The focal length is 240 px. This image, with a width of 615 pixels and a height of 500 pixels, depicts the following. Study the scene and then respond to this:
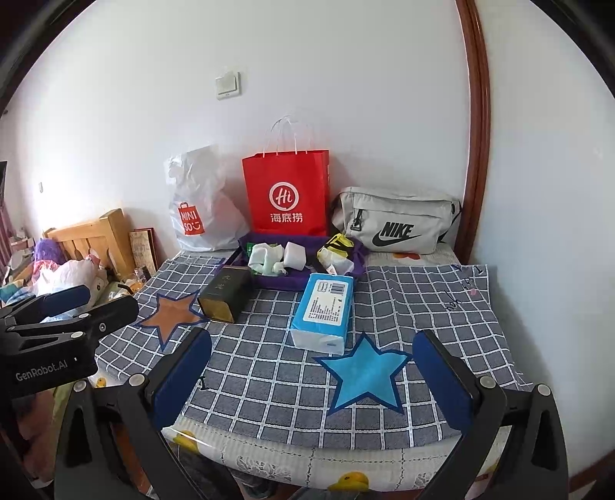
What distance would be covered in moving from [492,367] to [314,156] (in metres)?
0.632

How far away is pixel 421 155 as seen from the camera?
0.644m

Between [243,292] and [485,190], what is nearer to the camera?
[243,292]

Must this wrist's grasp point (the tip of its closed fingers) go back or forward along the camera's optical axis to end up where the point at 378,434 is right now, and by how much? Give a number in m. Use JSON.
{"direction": "forward", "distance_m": 0.130}

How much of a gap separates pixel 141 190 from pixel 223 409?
959 millimetres

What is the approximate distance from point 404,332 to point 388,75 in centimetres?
70.6

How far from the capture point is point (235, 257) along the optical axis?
2.113 feet

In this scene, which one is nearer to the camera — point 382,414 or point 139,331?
point 382,414

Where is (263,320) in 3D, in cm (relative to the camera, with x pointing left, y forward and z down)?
(9.9, 46.5, 11.9)

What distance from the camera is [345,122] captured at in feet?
2.053

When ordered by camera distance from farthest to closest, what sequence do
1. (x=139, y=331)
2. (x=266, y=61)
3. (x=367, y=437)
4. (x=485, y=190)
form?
(x=485, y=190) → (x=266, y=61) → (x=139, y=331) → (x=367, y=437)

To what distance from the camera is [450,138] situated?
59.7 centimetres

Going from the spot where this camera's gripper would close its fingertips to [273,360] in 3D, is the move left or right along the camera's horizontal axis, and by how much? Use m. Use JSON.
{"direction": "left", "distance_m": 0.067}

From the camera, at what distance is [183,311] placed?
0.485 m

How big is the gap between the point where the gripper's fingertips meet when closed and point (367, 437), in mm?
254

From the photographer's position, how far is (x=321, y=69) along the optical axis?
541 mm

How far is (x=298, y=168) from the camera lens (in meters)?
0.600

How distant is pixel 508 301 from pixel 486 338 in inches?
9.20

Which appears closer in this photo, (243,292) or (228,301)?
(228,301)

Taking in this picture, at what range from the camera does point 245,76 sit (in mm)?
564

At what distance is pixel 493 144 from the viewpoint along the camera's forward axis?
50.1cm

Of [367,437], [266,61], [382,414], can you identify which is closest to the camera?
[367,437]

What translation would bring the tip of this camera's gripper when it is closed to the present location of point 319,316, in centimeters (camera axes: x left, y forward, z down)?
(-1.2, 26.3, 5.5)

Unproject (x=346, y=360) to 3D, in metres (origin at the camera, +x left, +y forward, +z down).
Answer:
(-0.058, 0.375, 0.166)

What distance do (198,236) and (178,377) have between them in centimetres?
66.5

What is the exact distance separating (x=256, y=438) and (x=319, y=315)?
0.226 metres

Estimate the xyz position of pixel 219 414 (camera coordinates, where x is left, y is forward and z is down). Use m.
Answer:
(0.142, 0.288, 0.232)
